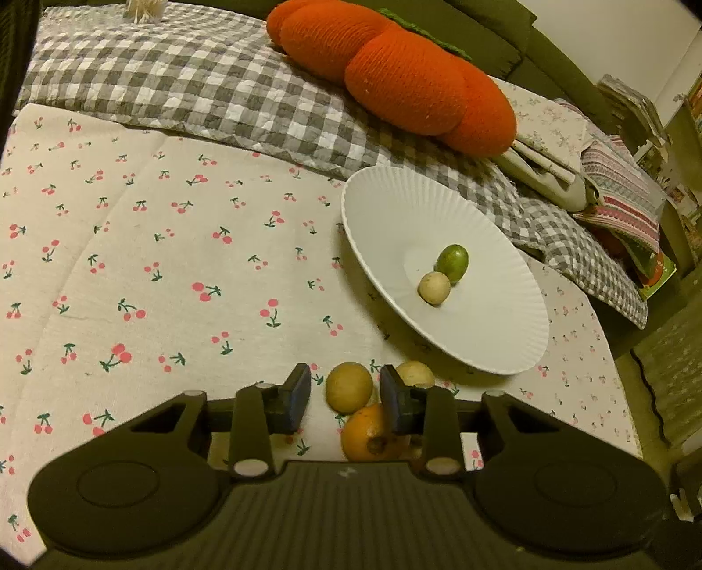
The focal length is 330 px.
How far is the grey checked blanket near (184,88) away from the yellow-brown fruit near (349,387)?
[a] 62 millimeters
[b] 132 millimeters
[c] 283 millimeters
c
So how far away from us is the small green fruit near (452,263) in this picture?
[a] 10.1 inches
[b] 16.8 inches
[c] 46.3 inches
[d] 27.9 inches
a
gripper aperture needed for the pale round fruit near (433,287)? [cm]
2.4 centimeters
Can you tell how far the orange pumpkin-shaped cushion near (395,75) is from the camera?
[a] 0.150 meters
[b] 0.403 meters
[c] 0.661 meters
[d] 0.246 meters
d
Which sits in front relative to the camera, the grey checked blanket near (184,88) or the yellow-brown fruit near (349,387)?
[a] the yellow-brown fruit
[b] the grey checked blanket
a
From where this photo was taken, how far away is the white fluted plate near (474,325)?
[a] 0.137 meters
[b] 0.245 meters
b
